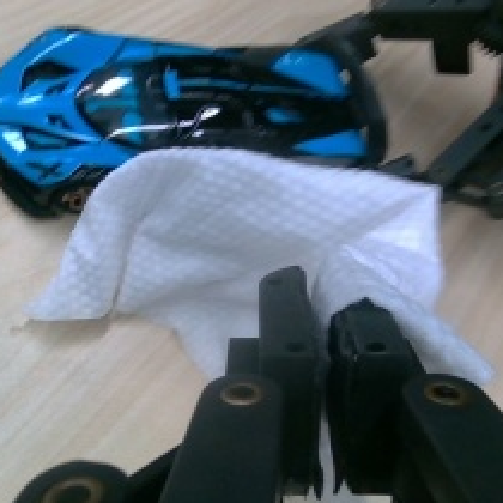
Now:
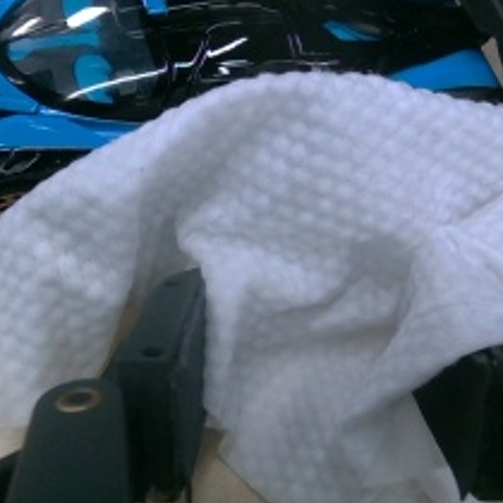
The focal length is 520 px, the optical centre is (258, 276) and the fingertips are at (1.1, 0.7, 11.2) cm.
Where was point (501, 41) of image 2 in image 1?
[370, 129]
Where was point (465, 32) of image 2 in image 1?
[351, 120]
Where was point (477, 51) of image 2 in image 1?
[357, 132]
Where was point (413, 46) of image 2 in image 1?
[319, 125]
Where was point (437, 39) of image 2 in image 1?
[334, 122]
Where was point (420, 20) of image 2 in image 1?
[325, 110]
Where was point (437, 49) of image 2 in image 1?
[333, 128]
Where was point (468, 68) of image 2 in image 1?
[350, 141]
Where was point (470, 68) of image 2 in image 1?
[351, 142]
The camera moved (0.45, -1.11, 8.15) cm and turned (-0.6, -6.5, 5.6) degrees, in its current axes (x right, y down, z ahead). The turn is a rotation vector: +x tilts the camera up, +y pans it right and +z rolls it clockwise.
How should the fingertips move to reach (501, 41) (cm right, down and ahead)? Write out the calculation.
Same point in image 1: (370, 129)
Lens distortion: small
With the camera's turn undone = (370, 129) rotated by (0.6, 6.5, -5.6) degrees = (418, 105)
Disparity in x = 418 − 501 = -83 px
Pixels from centre = 418 − 258 = 160 px
Depth = (focal length × move right − pixels from centre × move ahead) ÷ disparity = (520 × 0.45 − 160 × 8.15) ÷ (-83) = (234 − 1304) ÷ (-83) = -1070 ÷ (-83) = 12.9 cm
Right of the camera = (x − centre x) × depth ÷ focal length = (501 − 258) × 12.9 ÷ 520 = 6.0 cm
Down from the camera = (y − centre y) × depth ÷ focal length = (41 − 276) × 12.9 ÷ 520 = -5.8 cm
From the fingertips = (right, down, depth) − fingertips = (6.0, -5.8, 12.9) − (1.1, 0.7, 11.2) = (4.9, -6.5, 1.7) cm
Would the fingertips close on that exact spot? no
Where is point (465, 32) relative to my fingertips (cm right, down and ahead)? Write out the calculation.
Same point in image 1: (351, 120)
Lens distortion: small
With the camera's turn undone = (351, 120) rotated by (0.6, 6.5, -5.6) degrees = (397, 98)
Disparity in x = 397 − 465 = -68 px
Pixels from centre = 397 − 258 = 139 px
Depth = (focal length × move right − pixels from centre × move ahead) ÷ disparity = (520 × 0.45 − 139 × 8.15) ÷ (-68) = (234 − 1132.85) ÷ (-68) = -898.85 ÷ (-68) = 13.2 cm
Right of the camera = (x − centre x) × depth ÷ focal length = (465 − 258) × 13.2 ÷ 520 = 5.3 cm
Down from the camera = (y − centre y) × depth ÷ focal length = (32 − 276) × 13.2 ÷ 520 = -6.2 cm
From the fingertips = (right, down, depth) − fingertips = (5.3, -6.2, 13.2) − (1.1, 0.7, 11.2) = (4.2, -6.9, 2.0) cm
Would the fingertips close on that exact spot? no
